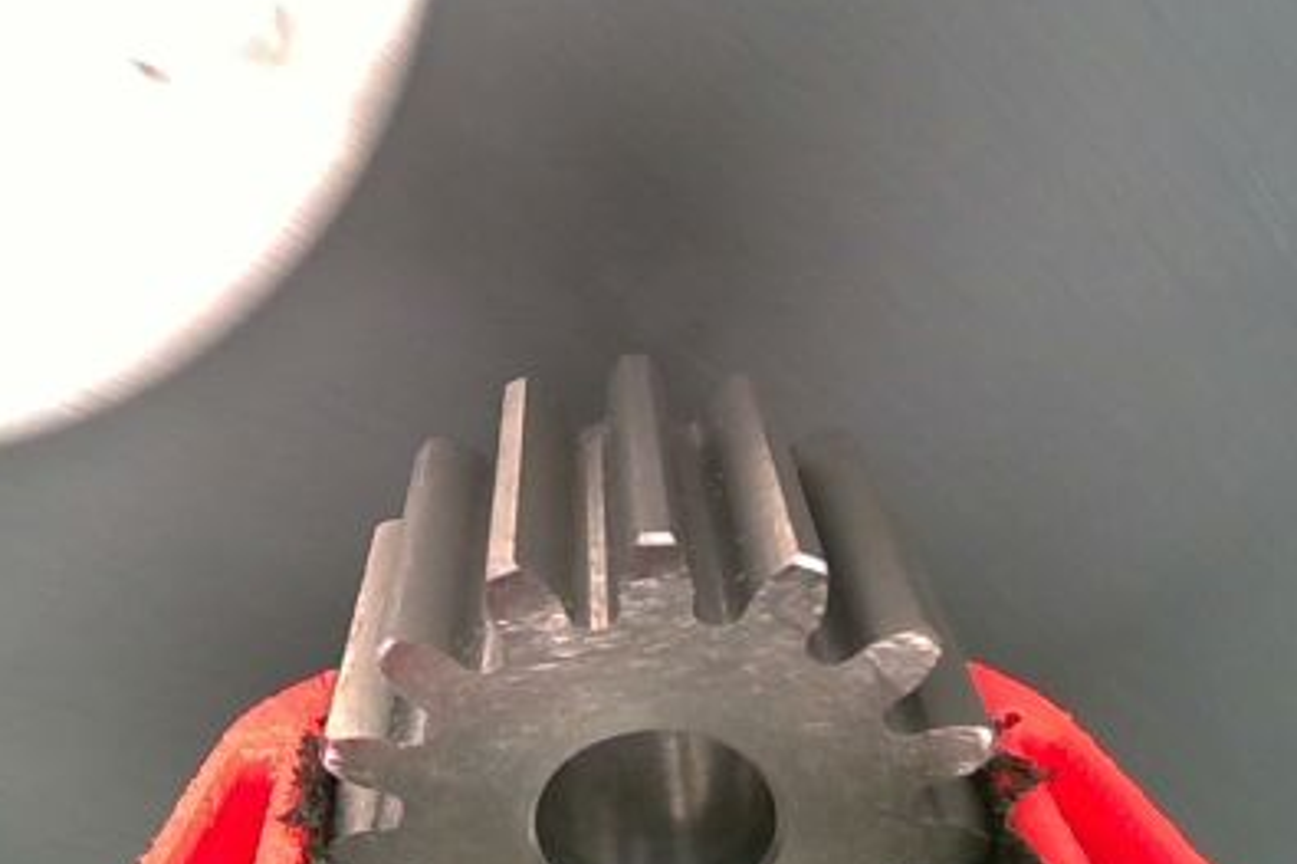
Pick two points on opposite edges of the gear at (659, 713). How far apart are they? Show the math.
Actual span ~ 4.1 cm
Edges: (351, 641), (971, 786)
Span in pixels = sqrt((971 - 351)**2 + (786 - 641)**2) = 637 px
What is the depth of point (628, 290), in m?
0.142
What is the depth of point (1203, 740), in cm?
16.4
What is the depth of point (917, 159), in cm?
13.8
